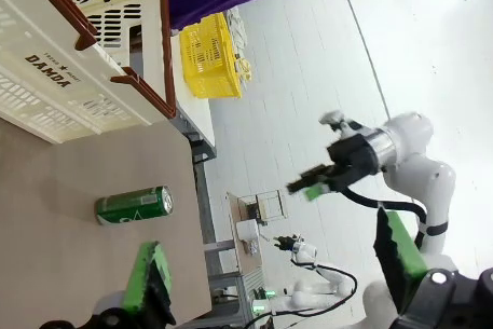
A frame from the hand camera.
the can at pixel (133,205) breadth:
4.9 cm
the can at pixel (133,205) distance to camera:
62.8 cm
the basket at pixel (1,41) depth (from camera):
30.6 cm
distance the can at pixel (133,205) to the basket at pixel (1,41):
38.8 cm
